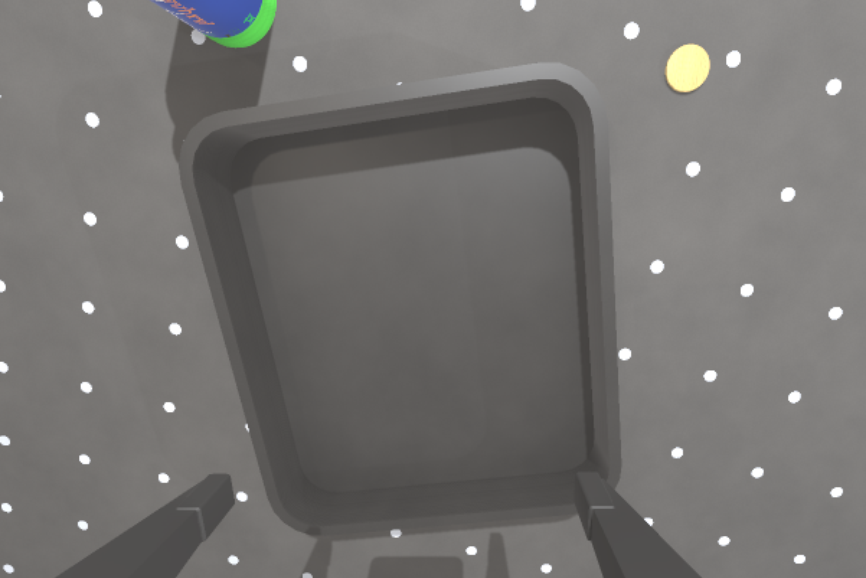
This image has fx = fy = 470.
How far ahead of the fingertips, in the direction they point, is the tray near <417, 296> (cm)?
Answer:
15.8 centimetres
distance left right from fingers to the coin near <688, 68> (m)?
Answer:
0.129 metres right
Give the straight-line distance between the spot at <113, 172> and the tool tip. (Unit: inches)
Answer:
10.4 inches
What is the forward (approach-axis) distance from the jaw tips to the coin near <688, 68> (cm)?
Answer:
15.6 centimetres
